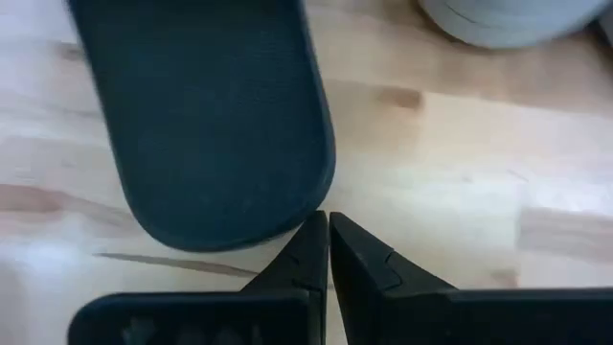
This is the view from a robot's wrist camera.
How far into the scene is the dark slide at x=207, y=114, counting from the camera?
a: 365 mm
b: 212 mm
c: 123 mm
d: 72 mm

c

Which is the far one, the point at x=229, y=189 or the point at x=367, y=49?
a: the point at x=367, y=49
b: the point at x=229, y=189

a

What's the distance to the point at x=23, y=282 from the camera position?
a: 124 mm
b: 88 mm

a

